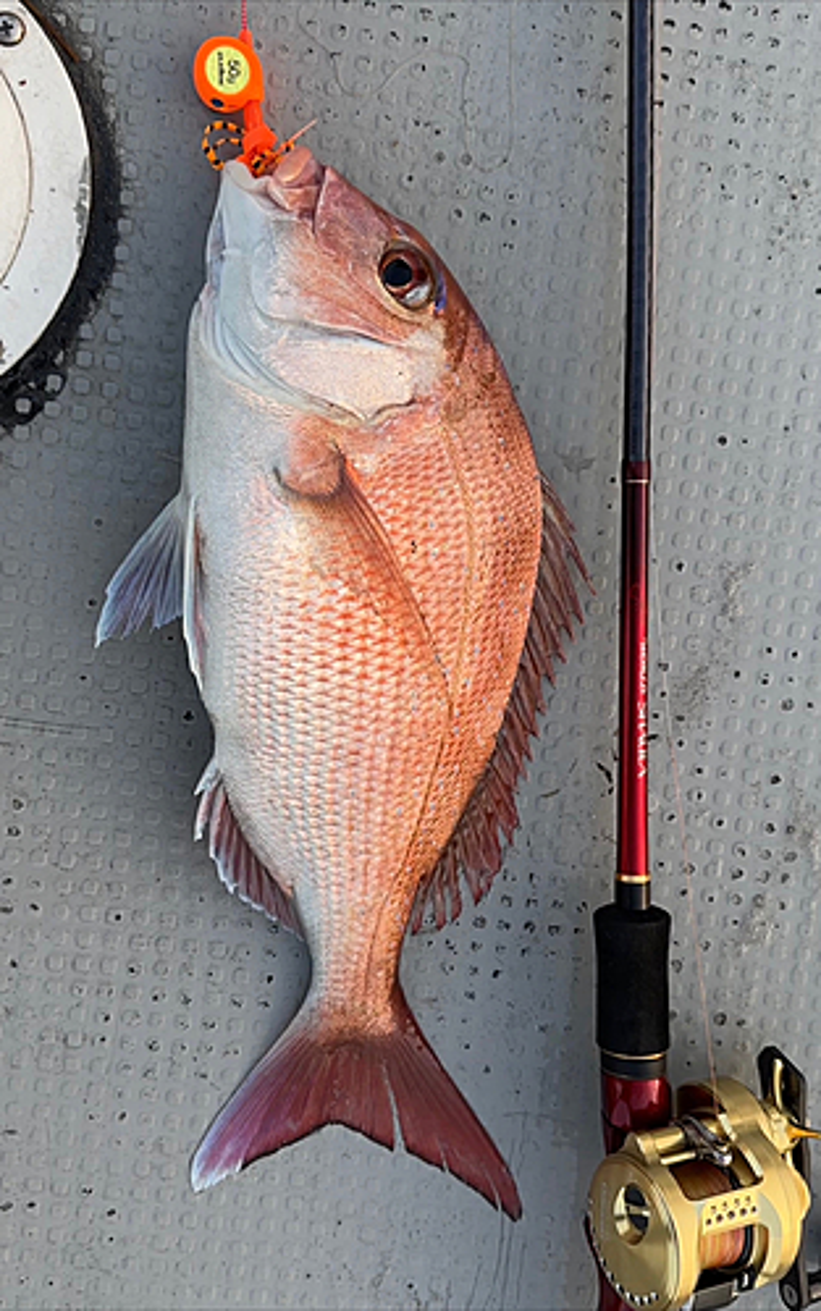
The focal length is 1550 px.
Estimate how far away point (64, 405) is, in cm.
60.9
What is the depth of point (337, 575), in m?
0.539
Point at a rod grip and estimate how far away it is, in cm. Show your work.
Position in the image: (630, 987)
Edges: (630, 911), (630, 1076)
Apparent size = 1076 - 911 = 165 px
Real size ~ 6.3 cm
Distance from the camera = focal length * real size / apparent size = 1550 * 6.3 / 165 = 59.2 cm
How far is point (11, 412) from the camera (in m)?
0.607
